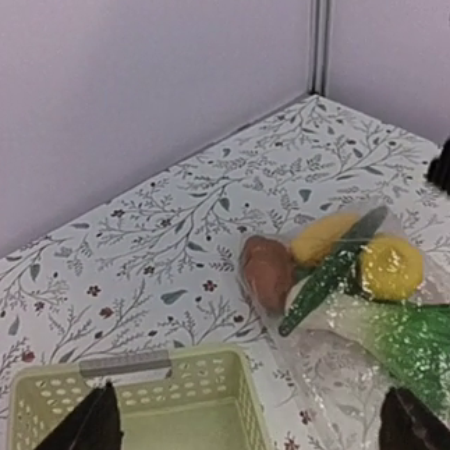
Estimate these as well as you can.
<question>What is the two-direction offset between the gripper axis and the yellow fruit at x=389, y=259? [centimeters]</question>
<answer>14.1 centimeters to the right; 19.3 centimeters down</answer>
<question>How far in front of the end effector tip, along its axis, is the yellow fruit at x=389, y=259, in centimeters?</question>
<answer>Approx. 31.6 centimeters</answer>
